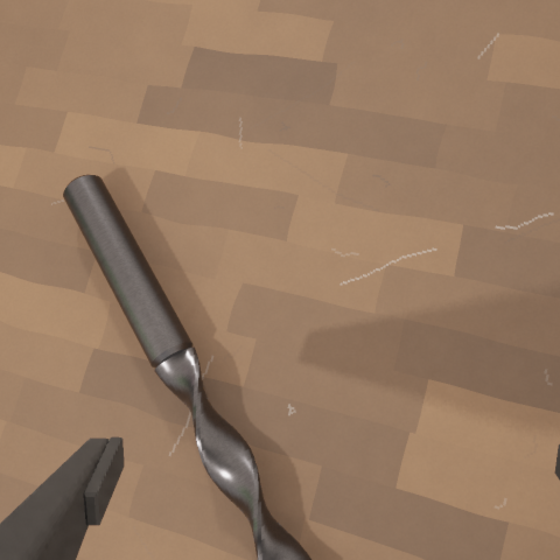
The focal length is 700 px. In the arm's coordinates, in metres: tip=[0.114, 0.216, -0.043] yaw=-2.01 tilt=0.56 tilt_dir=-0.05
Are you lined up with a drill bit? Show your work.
Drill bit: at (175, 361)
Spot straight below the gripper: (363, 452)
Gap right in the image ≈ -0.044 m
Gap up in the image ≈ 0.021 m
Image right, in the arm's axes = (cos(yaw), sin(yaw)) = (cos(-2.01), sin(-2.01)) = (-0.425, -0.905)
Image up, in the arm's axes = (-sin(yaw), cos(yaw)) = (0.905, -0.425)
Move = gap right × image right + gap up × image up = -0.044 × (-0.425, -0.905) + 0.021 × (0.905, -0.425) = (0.038, 0.031) m
New position = tip + move = (0.114, 0.216) + (0.038, 0.031) = (0.152, 0.247) m
Distance to move = √(0.038² + 0.031²) = 0.049 m
Lined up (within 0.02 m)? 0.049 ≥ 0.02, so no
